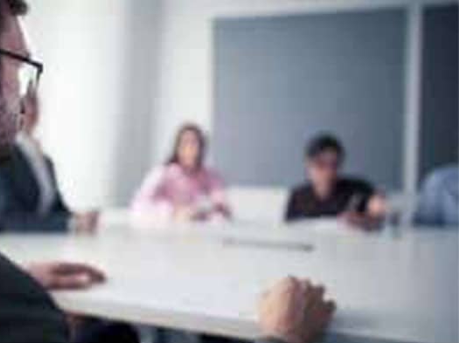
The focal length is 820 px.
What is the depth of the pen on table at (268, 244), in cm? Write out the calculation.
Edge pixels: (222, 240), (314, 247)
Real size ≈ 23.8 cm
Size in pixels = √((314 − 222)² + (247 − 240)²) = 92 px
Distance from the camera = focal length × real size / size in pixels = 820 × 23.8 / 92 = 212.1 cm
